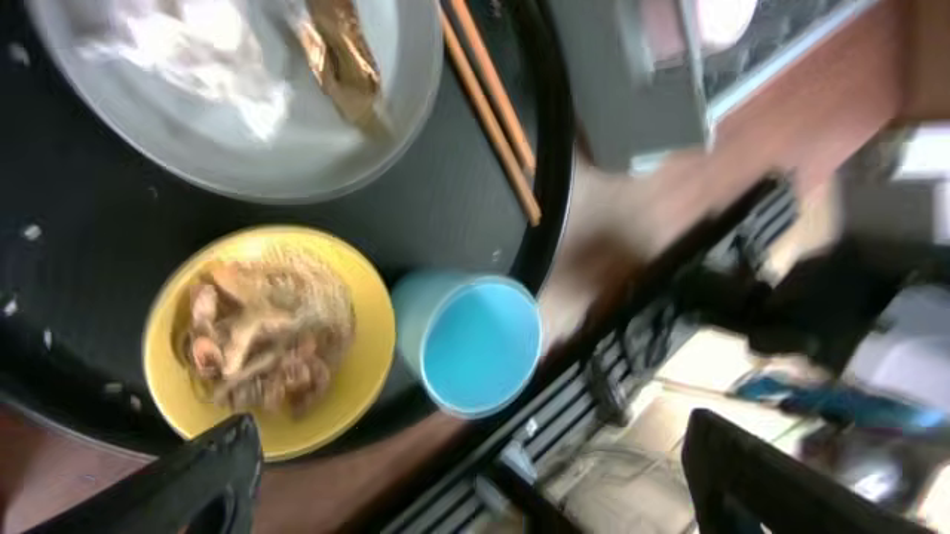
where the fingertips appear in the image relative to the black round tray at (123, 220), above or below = below
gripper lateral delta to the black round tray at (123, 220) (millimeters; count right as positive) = -176
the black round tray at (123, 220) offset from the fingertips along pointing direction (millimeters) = 153
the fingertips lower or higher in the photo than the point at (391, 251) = lower
